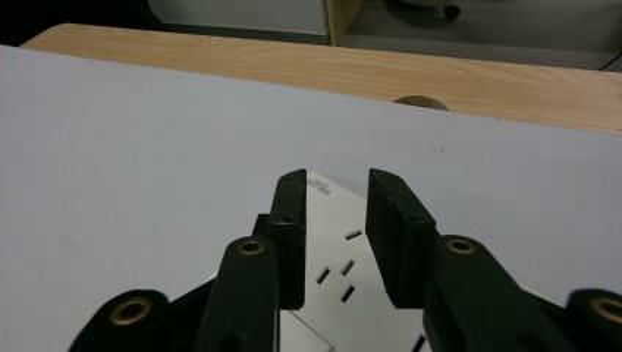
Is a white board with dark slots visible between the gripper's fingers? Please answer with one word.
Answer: Yes
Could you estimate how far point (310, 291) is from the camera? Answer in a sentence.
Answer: It's 13.1 centimeters away.
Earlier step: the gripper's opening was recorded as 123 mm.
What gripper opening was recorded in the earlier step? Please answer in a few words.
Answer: 123 mm
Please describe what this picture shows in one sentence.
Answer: A black two-fingered gripper is positioned above a white board with dark slots, which lies on a pale sheet covering a light wooden table.
